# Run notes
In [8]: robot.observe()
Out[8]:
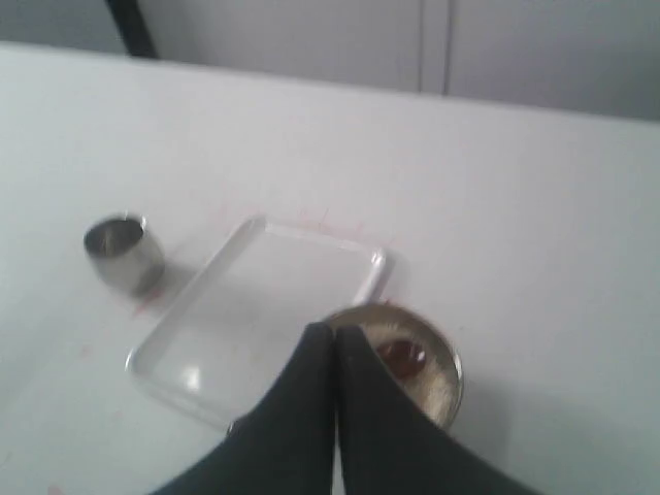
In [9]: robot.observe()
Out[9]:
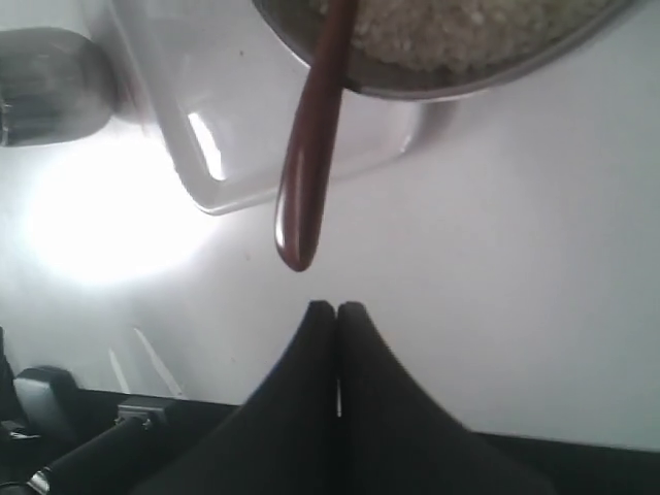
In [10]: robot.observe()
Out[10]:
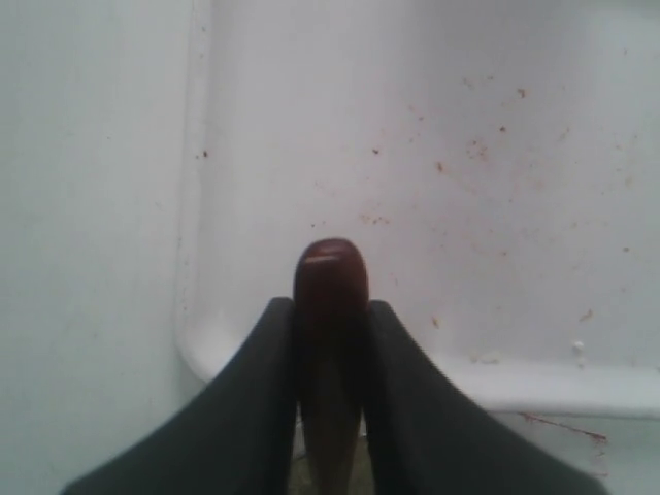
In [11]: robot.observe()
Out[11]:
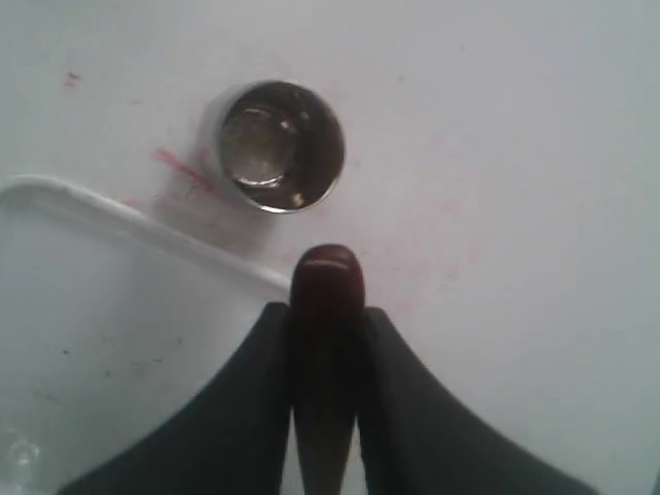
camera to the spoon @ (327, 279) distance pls Maybe 10.8 cm.
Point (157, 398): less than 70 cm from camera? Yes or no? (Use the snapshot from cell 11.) Yes
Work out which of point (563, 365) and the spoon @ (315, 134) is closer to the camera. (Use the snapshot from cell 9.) The spoon @ (315, 134) is the nearer one.
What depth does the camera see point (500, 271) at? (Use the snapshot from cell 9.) Around 19.8 cm.
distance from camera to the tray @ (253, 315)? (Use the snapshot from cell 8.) Somewhere near 56.1 cm.
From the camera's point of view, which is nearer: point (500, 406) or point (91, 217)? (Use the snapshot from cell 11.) That would be point (91, 217).
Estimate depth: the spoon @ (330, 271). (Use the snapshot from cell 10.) 10.7 cm or so.
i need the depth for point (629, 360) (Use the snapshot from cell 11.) Depth: 44.3 cm.
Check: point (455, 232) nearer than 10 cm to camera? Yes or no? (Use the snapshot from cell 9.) No
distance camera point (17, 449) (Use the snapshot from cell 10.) Roughly 20.2 cm.
